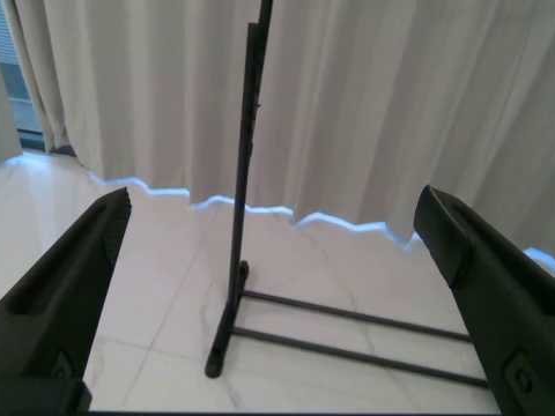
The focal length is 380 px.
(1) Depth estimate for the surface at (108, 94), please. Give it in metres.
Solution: About 1.362 m.
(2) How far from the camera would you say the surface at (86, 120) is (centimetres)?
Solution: Roughly 143.2 cm from the viewpoint.
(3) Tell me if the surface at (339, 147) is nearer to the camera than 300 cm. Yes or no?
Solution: Yes
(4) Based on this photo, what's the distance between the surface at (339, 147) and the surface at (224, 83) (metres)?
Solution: That's roughly 0.470 m.
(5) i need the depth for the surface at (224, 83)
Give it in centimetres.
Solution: About 131.0 cm.
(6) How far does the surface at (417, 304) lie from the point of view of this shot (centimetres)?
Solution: The depth is 120.1 cm.
